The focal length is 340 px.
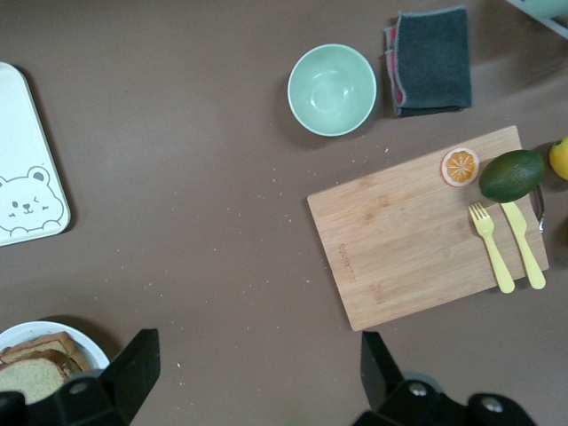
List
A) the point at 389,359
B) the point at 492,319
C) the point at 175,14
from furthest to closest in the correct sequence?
1. the point at 492,319
2. the point at 175,14
3. the point at 389,359

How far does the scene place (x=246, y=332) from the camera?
588 millimetres

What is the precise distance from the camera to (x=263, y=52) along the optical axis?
1.682 feet

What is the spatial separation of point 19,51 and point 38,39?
3.5cm

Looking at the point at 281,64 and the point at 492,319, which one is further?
the point at 492,319

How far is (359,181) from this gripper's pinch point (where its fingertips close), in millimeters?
401

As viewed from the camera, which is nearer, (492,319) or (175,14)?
(175,14)

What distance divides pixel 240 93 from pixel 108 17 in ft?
0.741

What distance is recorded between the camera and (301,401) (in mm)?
609

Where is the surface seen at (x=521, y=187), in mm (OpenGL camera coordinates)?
(319, 36, -460)

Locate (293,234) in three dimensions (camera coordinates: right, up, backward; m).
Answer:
(0.012, -0.033, -0.557)

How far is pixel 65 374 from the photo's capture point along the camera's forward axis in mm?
545

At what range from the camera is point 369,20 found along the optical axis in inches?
19.77

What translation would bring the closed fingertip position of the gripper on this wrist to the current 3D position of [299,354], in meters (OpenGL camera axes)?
(0.035, -0.183, -0.430)

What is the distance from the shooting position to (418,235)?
540mm

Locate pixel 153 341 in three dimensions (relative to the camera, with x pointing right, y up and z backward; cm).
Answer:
(-5.6, -5.3, -14.4)

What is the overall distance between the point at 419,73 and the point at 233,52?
27.4 cm

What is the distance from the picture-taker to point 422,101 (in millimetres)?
486

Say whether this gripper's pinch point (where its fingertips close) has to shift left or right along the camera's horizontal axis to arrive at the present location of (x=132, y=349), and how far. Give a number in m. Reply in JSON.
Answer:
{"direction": "left", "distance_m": 0.047}

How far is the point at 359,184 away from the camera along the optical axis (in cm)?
52.9

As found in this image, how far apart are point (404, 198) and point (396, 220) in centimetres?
3.7

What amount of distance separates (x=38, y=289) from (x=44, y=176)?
19.8cm

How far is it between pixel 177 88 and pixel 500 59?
48.8 cm

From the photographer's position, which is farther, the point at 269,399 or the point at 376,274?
the point at 269,399

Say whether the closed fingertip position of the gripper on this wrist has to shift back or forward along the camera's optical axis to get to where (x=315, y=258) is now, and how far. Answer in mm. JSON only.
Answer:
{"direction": "forward", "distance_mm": 399}

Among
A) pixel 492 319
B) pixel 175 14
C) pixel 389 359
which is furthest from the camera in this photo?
pixel 492 319

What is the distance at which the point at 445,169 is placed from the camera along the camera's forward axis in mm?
519
